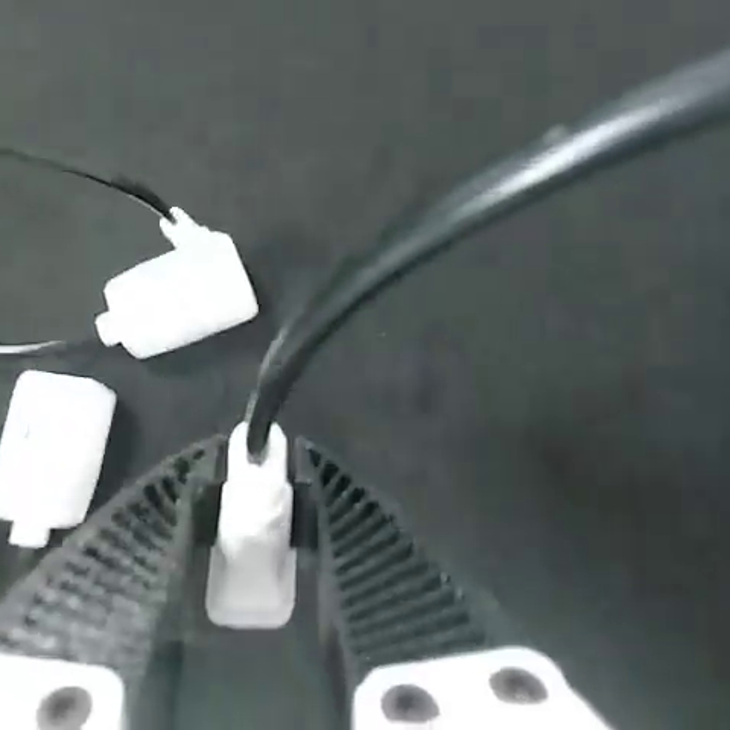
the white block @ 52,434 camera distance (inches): 9.2
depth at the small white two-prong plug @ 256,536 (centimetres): 11.7
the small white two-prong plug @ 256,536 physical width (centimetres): 1.3
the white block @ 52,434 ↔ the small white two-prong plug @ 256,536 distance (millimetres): 141
